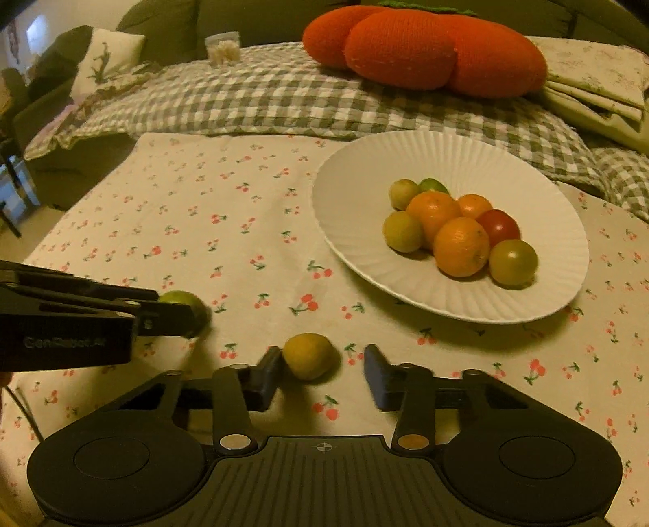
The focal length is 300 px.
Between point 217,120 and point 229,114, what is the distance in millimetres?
19

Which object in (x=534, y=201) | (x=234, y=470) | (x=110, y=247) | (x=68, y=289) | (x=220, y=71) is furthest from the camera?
(x=220, y=71)

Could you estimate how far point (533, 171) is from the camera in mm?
220

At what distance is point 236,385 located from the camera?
0.270ft

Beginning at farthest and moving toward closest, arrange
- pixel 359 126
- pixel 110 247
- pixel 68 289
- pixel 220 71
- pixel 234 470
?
pixel 220 71
pixel 359 126
pixel 110 247
pixel 68 289
pixel 234 470

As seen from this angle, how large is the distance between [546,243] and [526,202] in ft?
0.161

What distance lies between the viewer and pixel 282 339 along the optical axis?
0.176 metres

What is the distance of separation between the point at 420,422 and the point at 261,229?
0.200m

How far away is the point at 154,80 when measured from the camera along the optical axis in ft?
2.270

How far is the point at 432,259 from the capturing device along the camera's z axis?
7.71 inches

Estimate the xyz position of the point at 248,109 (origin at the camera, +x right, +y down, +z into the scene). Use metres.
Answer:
(-0.101, -0.206, 0.361)

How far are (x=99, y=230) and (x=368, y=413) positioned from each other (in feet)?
1.078

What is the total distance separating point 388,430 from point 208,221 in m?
0.225

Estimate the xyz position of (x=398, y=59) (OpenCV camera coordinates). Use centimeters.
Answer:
(8.0, -22.4, 26.9)

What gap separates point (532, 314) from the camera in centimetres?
13.0

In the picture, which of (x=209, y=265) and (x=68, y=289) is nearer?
(x=68, y=289)

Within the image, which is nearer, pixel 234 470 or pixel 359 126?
pixel 234 470

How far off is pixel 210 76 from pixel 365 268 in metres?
0.467

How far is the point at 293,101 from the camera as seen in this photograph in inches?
13.63

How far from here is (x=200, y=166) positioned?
338mm

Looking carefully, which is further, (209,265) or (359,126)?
(359,126)

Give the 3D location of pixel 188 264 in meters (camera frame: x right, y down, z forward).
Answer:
(-0.109, 0.000, 0.226)

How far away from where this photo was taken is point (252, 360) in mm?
168
